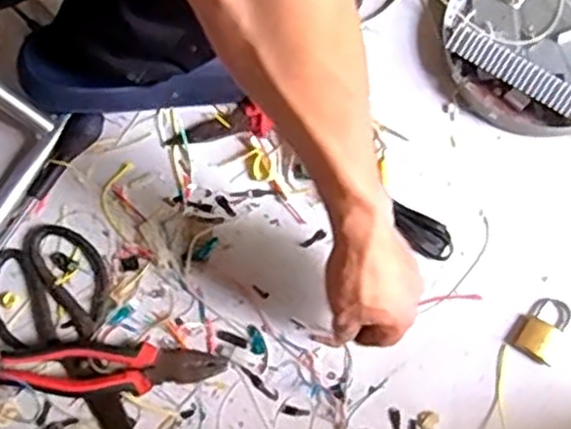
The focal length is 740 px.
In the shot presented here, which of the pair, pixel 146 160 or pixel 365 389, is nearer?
pixel 365 389

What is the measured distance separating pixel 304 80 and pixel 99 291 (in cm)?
37.8

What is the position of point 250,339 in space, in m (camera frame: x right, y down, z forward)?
(-0.032, 0.115, 0.680)

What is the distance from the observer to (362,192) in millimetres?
469

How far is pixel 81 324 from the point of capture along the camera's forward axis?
686 mm

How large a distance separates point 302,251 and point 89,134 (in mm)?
237

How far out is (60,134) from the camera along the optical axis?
721 millimetres

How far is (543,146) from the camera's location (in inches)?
28.29

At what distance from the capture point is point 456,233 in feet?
2.306

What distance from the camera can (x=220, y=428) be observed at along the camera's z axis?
66.4cm

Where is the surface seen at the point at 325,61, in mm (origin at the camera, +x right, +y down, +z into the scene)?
(21, -81, 393)

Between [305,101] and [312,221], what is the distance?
0.309 m

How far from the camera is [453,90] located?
741mm

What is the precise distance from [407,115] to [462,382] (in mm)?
267

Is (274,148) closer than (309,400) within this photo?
No

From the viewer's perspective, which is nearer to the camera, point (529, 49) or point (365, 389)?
point (365, 389)

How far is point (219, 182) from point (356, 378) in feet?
0.750

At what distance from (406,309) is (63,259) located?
337 mm

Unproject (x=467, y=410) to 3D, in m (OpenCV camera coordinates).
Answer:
(0.162, 0.174, 0.657)

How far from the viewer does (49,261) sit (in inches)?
27.94

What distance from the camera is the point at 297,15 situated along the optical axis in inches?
14.61
